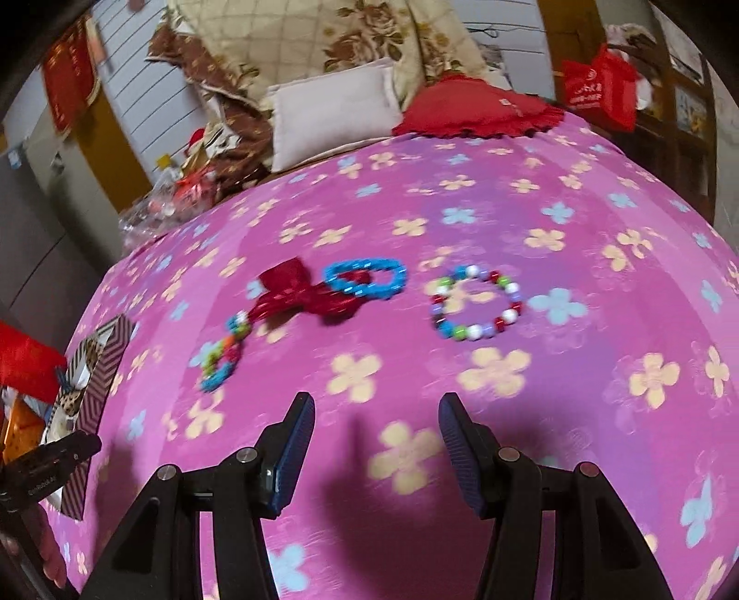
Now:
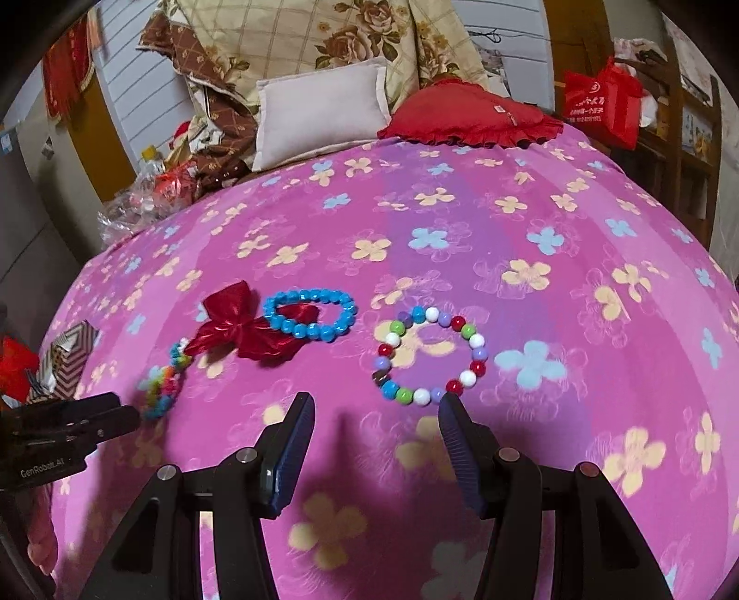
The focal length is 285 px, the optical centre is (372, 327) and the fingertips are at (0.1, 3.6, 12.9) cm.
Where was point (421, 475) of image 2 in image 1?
[484, 394]
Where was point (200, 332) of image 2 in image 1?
[259, 302]
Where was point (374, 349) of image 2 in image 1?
[428, 301]
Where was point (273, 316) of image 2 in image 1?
[334, 280]
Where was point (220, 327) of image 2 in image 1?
[280, 295]
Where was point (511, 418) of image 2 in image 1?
[547, 346]
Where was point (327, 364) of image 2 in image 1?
[388, 316]
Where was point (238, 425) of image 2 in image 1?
[307, 376]
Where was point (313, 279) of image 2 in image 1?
[362, 253]
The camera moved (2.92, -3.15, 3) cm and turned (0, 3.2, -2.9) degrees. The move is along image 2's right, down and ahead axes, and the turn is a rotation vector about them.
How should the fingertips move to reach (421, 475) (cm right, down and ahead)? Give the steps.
Same point in image 1: (484, 394)
Lens distortion: too large to triangulate
Depth ≈ 12.7 cm
Right of the camera ≈ 2.5 cm
Down from the camera ≈ 7.4 cm
Offset = (right, down, depth) - fingertips = (2.5, 7.4, 12.7) - (0.1, 3.6, 12.9) = (2.4, 3.8, -0.2) cm
Between the fingers? no
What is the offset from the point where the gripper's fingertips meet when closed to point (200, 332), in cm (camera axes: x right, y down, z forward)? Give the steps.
Same point in image 1: (259, 302)
Lens distortion: too large to triangulate
Depth ≈ 20.1 cm
Right of the camera ≈ -14.0 cm
Down from the camera ≈ 0.4 cm
Offset = (right, down, depth) - fingertips = (-14.0, 0.4, 20.1) - (0.1, 3.6, 12.9) = (-14.1, -3.2, 7.2) cm
Between the fingers? no
